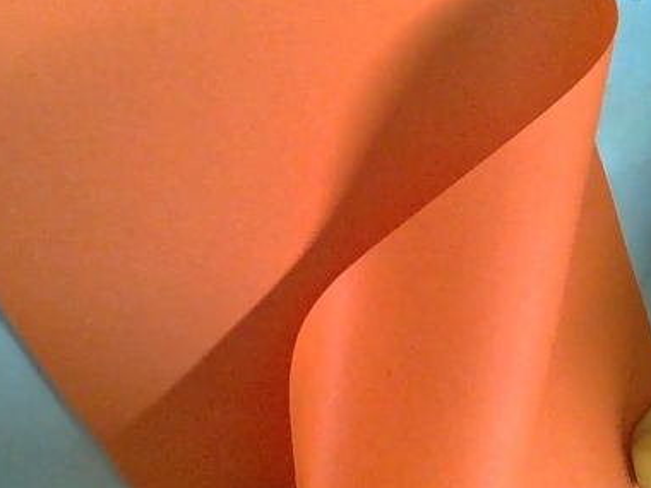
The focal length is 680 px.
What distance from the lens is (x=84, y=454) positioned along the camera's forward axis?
77 mm

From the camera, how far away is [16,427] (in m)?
0.073

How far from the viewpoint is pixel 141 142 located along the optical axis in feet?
0.263

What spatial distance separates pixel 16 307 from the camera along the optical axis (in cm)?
7.3

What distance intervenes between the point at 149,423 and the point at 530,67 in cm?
8.0

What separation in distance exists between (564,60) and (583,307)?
1.71 inches

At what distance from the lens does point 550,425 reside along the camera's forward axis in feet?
0.399

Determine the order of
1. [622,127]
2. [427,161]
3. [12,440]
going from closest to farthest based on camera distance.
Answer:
[12,440] → [427,161] → [622,127]

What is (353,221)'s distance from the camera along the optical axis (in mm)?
96

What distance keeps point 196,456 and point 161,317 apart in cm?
1.9

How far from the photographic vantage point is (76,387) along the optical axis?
0.252ft

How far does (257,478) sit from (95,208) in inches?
1.65

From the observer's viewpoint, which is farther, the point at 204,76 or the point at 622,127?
the point at 622,127

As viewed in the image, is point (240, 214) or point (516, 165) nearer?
point (240, 214)

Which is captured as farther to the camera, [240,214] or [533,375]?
[533,375]

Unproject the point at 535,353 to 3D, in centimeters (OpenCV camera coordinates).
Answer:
(3.4, 1.8, 11.0)

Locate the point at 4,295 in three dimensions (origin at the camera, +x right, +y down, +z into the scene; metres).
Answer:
(-0.035, 0.006, 0.072)

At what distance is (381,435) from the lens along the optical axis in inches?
3.86

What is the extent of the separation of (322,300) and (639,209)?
7.4cm

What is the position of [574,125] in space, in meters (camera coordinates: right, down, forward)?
(0.040, -0.019, 0.112)

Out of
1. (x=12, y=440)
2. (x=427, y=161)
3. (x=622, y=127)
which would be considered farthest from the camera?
(x=622, y=127)

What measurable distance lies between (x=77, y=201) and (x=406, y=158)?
0.047 m

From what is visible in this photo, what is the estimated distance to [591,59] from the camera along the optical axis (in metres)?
0.117
